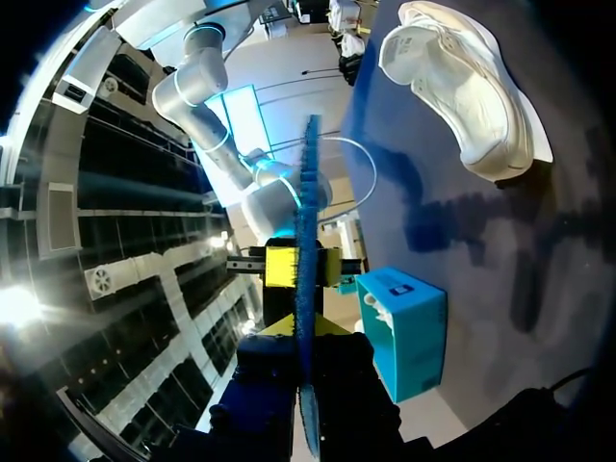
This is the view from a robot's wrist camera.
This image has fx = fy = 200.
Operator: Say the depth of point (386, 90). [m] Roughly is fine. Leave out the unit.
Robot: 0.38
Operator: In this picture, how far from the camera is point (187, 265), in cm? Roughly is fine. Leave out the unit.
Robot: 469
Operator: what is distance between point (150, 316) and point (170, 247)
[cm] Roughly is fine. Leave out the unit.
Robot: 180
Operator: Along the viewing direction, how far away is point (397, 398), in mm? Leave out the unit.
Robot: 356
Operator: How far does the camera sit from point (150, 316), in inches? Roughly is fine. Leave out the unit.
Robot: 124
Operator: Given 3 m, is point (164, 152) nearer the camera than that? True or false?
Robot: False.
